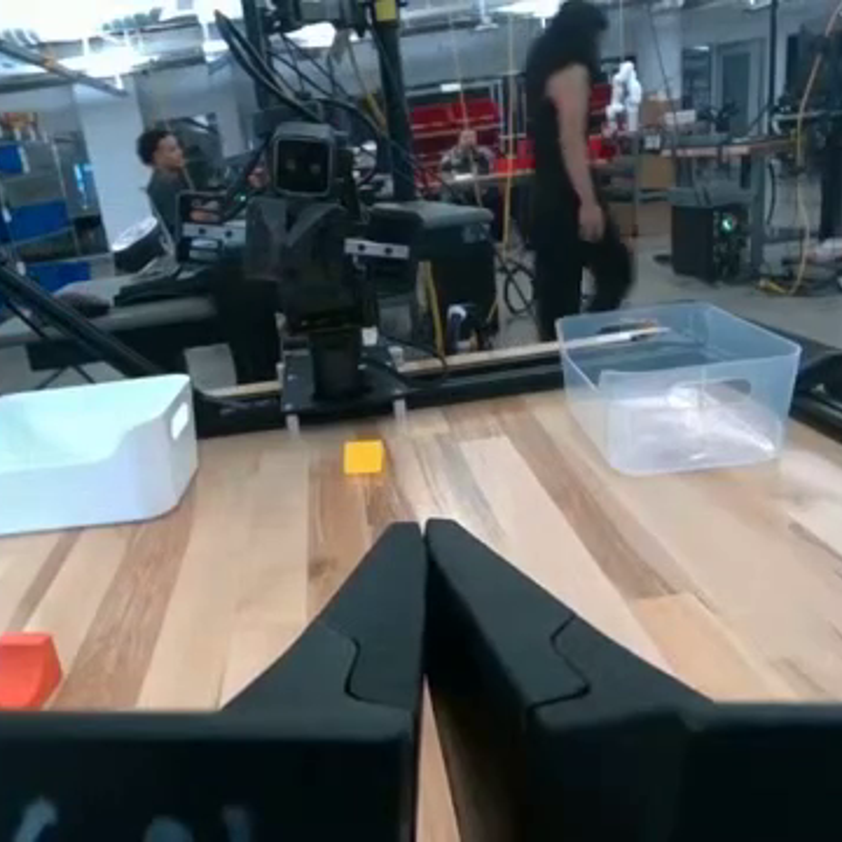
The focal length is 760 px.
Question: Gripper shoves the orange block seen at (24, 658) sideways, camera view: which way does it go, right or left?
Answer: left

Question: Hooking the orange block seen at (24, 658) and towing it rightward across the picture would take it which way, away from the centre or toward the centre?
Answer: toward the centre

